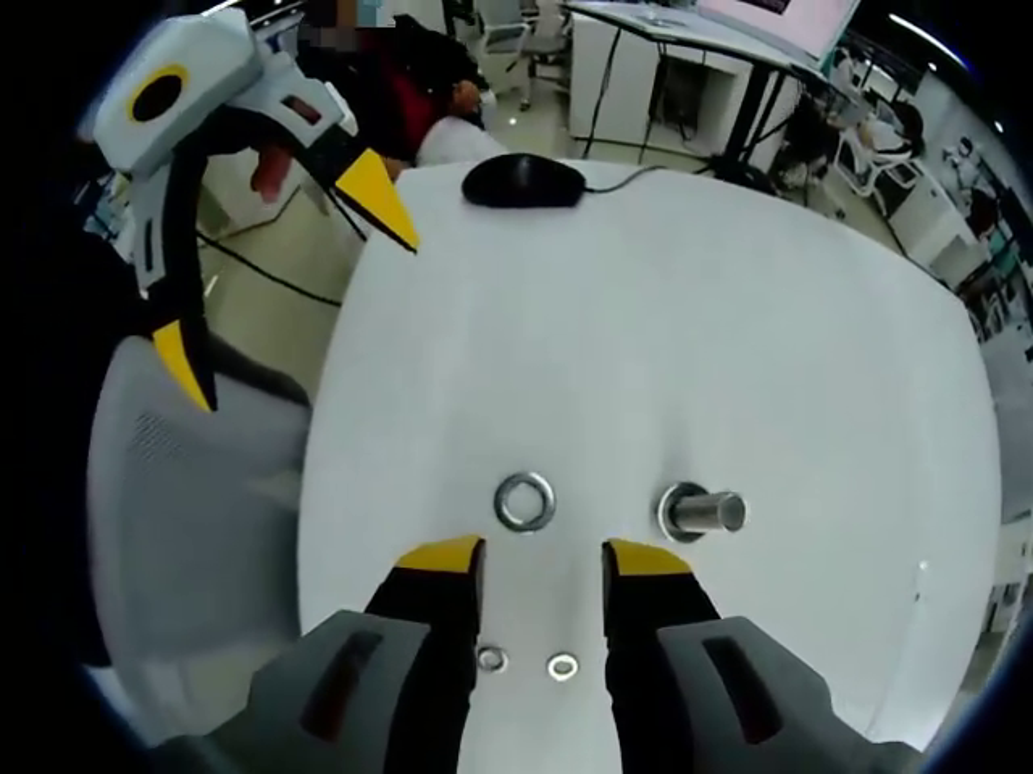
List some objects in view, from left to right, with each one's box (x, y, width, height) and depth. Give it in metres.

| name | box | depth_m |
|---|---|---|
| black computer mouse | [462, 153, 124, 55] | 0.253 |
| silver metal ring | [476, 645, 32, 29] | 0.160 |
| silver metal ring | [494, 471, 61, 63] | 0.190 |
| silver metal ring | [547, 653, 32, 29] | 0.157 |
| silver metal ring | [655, 482, 52, 61] | 0.175 |
| metal cylinder with base | [655, 482, 92, 61] | 0.156 |

